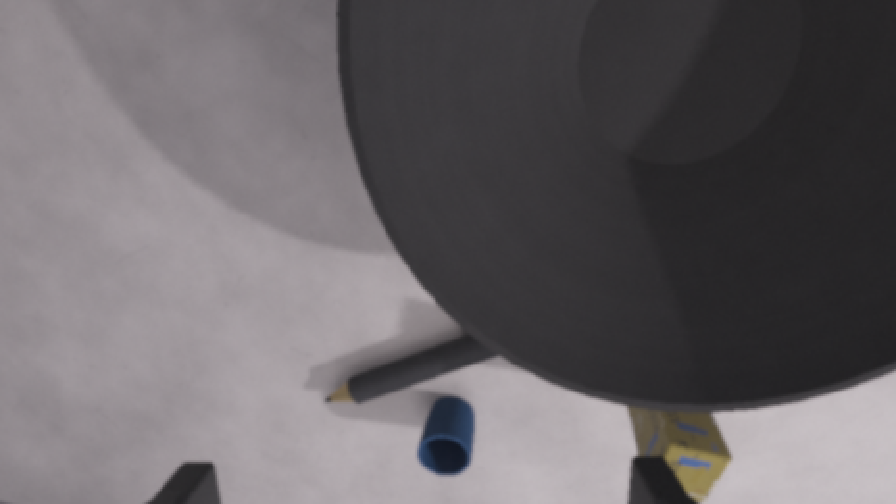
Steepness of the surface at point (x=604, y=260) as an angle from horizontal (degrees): 43°
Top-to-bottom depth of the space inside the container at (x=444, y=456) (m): 0.031 meters
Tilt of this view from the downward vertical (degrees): 24°
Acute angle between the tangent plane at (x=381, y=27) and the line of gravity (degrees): 36°
